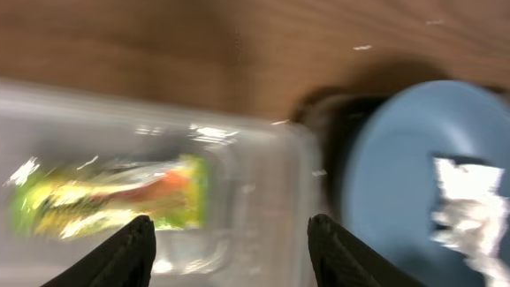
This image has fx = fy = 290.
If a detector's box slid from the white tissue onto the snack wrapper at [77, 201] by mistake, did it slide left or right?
left
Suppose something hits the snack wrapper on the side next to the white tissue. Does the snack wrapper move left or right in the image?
left
